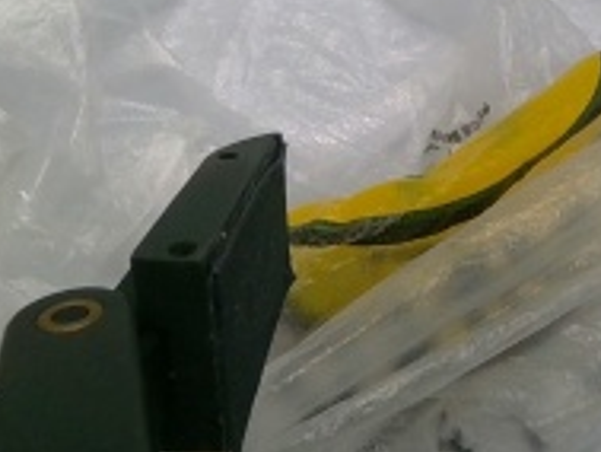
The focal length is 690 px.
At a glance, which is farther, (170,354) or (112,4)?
(112,4)

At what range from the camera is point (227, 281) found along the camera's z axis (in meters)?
0.08

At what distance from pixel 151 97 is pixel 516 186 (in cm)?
8.8

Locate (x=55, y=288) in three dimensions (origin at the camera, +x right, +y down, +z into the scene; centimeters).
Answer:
(-4.7, 1.2, 14.4)

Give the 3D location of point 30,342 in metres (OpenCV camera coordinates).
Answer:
(-0.025, 0.011, 0.070)

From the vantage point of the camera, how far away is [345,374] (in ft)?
0.41

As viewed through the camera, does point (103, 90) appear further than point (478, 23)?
No

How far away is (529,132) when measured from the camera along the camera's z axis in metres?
0.15

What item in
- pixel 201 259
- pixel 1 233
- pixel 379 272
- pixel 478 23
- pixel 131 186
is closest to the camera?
pixel 201 259

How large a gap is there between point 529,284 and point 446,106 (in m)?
0.07

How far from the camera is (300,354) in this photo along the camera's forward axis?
0.401 feet

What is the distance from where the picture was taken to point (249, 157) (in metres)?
0.10

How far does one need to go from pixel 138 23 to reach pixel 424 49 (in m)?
0.08

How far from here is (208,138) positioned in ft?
0.55

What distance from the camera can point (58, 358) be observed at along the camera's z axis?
0.07 meters

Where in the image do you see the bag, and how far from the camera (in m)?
(46, 1), 0.158 m

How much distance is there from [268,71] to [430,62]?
1.83 inches

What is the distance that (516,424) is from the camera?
13.8cm
